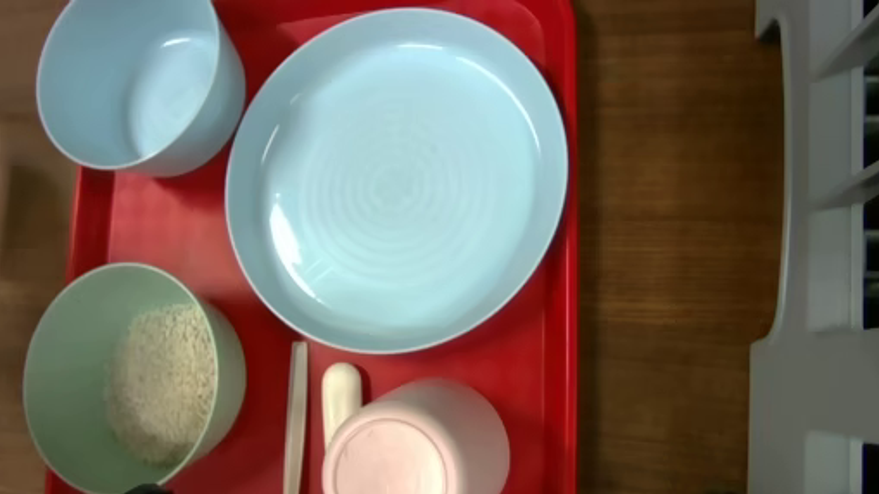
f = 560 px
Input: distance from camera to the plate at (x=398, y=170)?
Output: About 0.311 m
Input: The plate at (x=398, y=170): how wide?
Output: About 0.187 m
